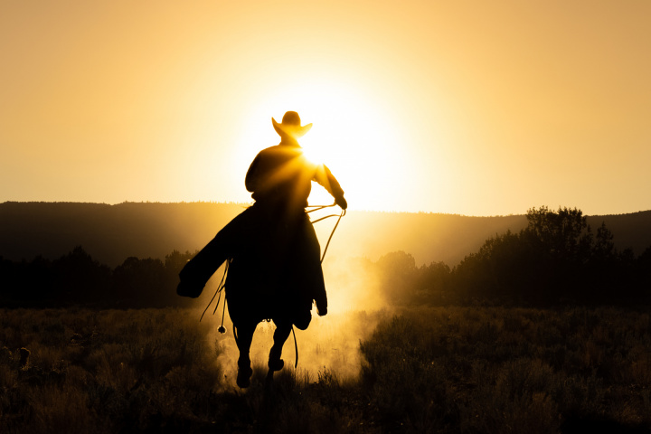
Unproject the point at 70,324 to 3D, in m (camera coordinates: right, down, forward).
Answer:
(-7.13, 3.01, 15.73)

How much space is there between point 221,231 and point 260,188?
0.66 metres

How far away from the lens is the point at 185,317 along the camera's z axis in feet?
58.4

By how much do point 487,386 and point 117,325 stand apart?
10946 millimetres

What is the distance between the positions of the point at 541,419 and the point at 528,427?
0.58 feet

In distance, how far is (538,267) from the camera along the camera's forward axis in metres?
44.1

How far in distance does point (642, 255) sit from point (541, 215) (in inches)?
348

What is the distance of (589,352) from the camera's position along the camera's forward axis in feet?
32.9

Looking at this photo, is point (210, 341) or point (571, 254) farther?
point (571, 254)

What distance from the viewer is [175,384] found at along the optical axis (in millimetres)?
7015

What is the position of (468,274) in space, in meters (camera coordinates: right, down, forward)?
(11.42, 4.59, 47.55)

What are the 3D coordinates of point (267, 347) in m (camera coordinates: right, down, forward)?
(-1.11, 2.46, 10.89)

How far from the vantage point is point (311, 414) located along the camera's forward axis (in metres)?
5.32

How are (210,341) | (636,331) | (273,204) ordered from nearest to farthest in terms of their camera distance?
(273,204) → (210,341) → (636,331)

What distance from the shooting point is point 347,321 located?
580 inches

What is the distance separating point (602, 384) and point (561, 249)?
40.0m

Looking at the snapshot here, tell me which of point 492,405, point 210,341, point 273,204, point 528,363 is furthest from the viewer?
point 210,341

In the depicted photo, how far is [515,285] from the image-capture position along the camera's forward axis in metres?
44.0

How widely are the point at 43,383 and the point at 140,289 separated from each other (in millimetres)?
50872

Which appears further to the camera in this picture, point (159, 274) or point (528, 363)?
point (159, 274)

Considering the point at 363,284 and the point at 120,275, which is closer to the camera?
the point at 363,284

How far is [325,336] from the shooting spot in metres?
11.6

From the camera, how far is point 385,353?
349 inches
